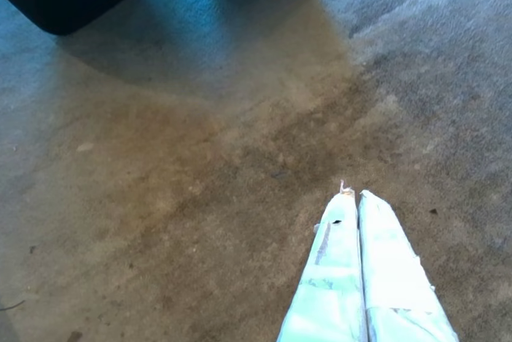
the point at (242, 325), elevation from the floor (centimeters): 0.0
